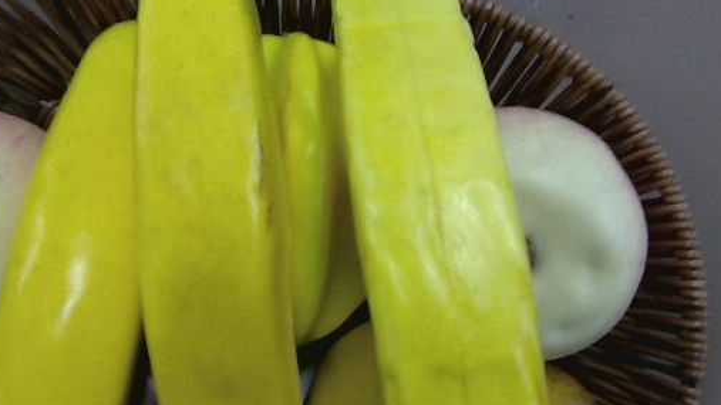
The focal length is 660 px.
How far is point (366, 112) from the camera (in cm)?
13.4
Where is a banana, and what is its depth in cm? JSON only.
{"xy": [441, 238], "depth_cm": 12.0}
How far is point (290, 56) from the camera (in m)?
0.200
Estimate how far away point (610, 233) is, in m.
0.187
